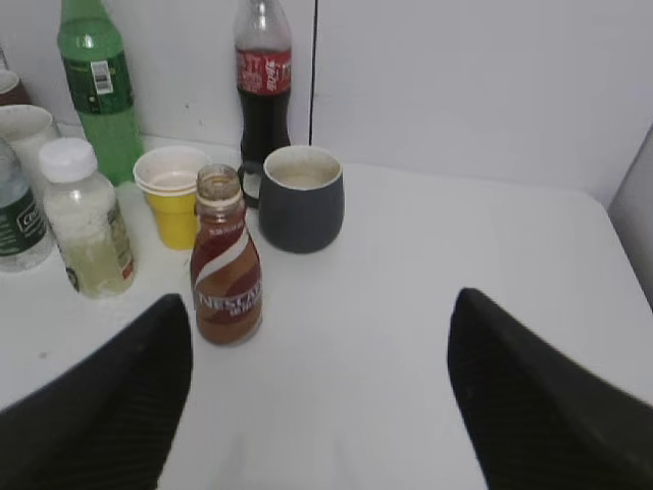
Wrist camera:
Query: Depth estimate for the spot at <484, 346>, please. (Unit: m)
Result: Approximately 0.100 metres
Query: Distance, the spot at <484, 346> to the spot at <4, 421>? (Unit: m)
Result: Approximately 0.082 metres
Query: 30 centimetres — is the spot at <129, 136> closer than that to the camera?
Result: No
